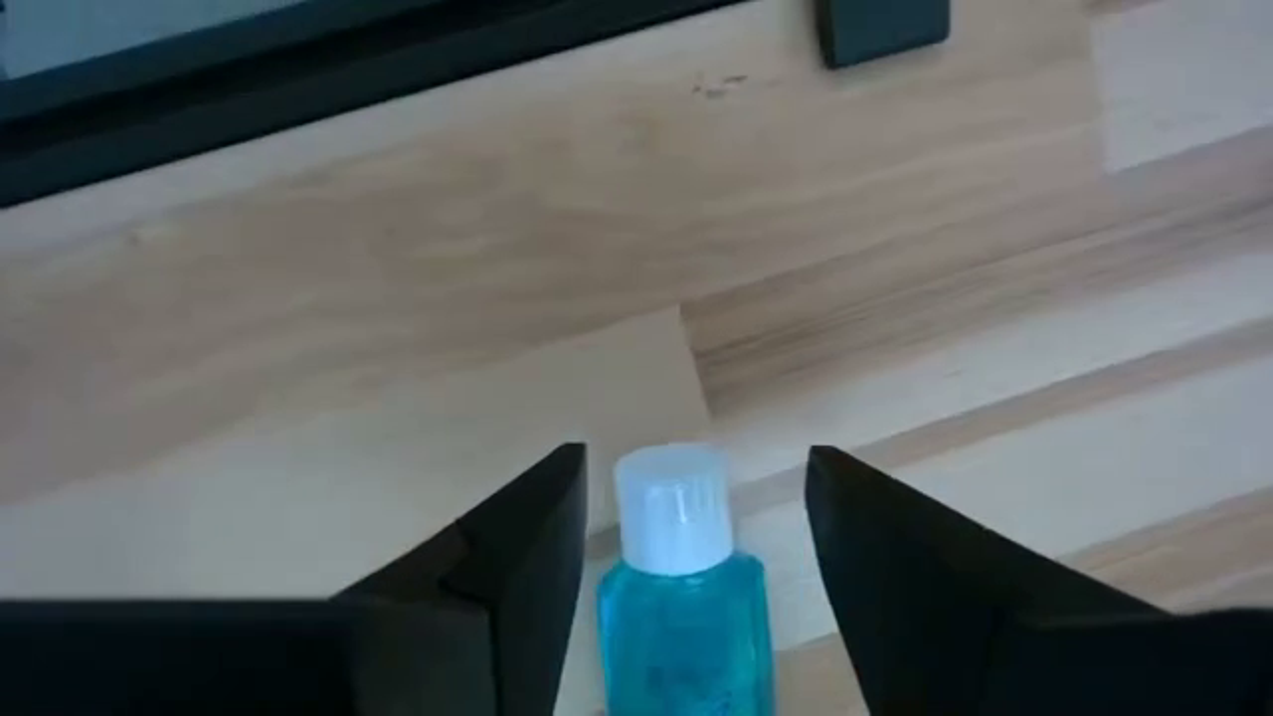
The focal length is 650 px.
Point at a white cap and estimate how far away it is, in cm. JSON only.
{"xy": [669, 476], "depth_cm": 11.9}
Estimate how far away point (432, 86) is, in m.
0.120
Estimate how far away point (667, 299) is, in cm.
13.1
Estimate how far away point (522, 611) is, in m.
0.068
